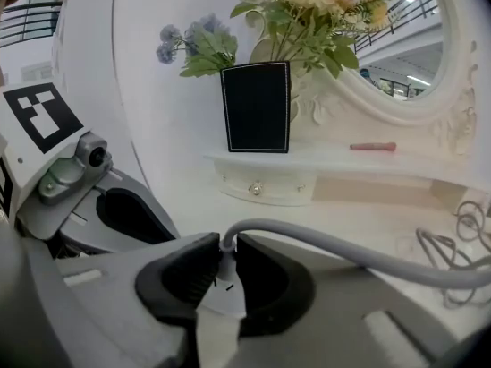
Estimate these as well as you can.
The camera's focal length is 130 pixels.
gripper aperture needed for the black flower box?
0.085 meters
Along the viewing direction, how far away is the black flower box?
0.163 meters
